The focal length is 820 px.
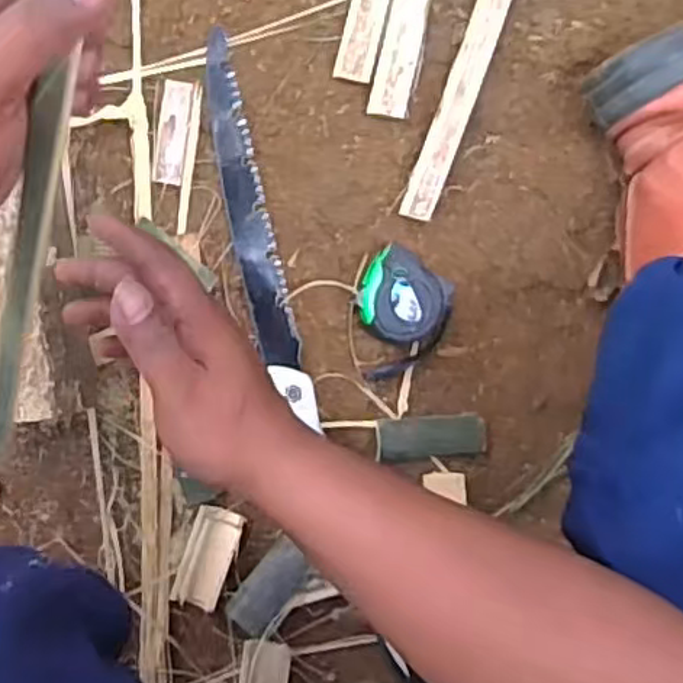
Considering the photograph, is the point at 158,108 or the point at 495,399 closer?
the point at 158,108

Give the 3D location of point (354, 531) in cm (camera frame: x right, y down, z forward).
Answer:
(0.4, 8.9, 39.5)

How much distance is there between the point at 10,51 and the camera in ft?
0.844

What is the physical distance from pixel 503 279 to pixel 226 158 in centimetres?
25.7

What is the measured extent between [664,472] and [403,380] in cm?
24.3

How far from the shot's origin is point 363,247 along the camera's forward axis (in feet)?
2.322

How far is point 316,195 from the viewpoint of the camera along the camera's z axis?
694mm

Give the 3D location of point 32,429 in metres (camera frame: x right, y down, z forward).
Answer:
(-0.271, 0.077, 0.691)

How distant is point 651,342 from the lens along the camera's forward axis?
1.870ft

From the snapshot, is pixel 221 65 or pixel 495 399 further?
pixel 495 399

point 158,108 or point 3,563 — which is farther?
point 158,108

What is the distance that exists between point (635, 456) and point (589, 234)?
10.14 inches

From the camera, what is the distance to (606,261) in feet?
2.391

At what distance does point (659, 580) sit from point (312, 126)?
420 mm

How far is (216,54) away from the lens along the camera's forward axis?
66.7 centimetres

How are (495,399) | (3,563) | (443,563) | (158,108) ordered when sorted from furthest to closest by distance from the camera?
(495,399), (158,108), (443,563), (3,563)

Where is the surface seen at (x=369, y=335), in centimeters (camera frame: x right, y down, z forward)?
(2.0, -0.6, 71.2)

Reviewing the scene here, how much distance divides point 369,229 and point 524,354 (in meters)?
0.172

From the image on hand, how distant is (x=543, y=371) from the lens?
744 mm

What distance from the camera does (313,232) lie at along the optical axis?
27.38 inches

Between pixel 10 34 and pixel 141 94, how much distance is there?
1.402ft

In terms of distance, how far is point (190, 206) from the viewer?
67.7 centimetres

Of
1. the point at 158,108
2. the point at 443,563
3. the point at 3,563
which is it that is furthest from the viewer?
the point at 158,108
